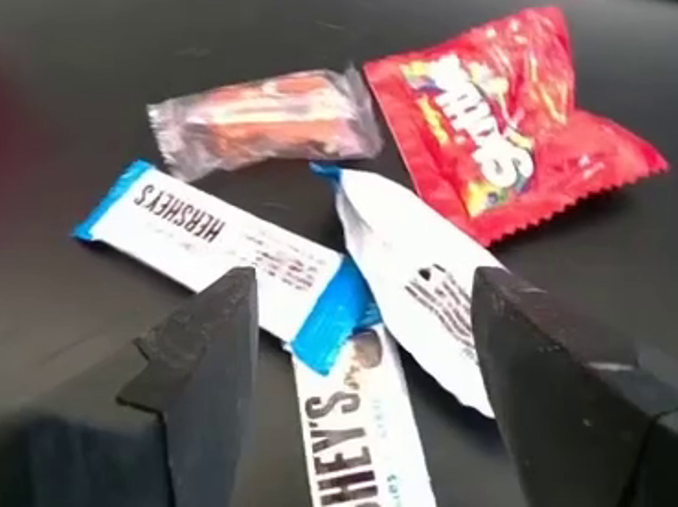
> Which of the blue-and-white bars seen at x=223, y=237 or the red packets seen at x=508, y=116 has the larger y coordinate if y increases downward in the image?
the blue-and-white bars
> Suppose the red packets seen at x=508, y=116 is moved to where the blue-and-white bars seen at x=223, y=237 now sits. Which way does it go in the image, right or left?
left
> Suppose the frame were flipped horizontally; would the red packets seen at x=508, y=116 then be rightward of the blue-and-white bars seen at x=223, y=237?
no
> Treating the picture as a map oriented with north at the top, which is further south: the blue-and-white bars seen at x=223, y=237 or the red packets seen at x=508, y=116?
the blue-and-white bars
